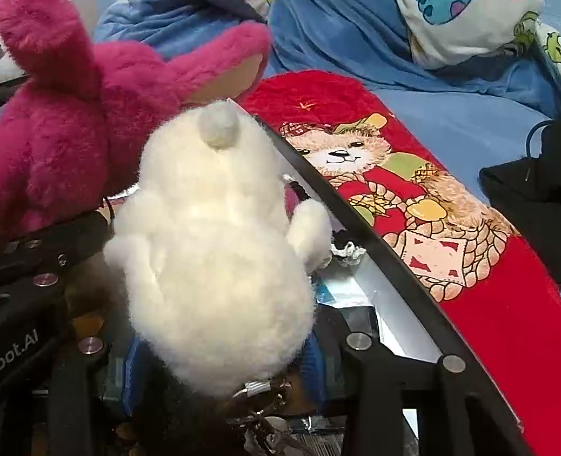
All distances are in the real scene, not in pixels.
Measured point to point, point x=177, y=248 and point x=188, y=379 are 3.5cm apart.
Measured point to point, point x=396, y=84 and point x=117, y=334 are 63.6cm apart.
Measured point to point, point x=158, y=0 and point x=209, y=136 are 62.3cm apart.
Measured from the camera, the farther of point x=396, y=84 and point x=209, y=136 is point x=396, y=84.
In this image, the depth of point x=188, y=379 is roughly 7.7cm.
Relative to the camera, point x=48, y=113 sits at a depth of 8.8cm.
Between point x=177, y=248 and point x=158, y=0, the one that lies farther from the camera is point x=158, y=0.
